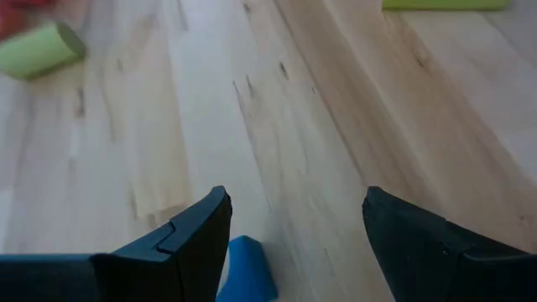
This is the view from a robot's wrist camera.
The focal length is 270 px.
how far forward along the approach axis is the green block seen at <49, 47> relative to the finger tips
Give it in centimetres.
Roughly 14.4 centimetres.
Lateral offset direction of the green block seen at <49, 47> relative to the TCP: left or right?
Left.
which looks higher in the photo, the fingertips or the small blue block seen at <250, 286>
The fingertips.
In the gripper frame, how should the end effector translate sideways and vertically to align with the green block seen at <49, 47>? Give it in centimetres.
Left 19.6 centimetres, up 6.2 centimetres.
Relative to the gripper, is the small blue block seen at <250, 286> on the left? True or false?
True.
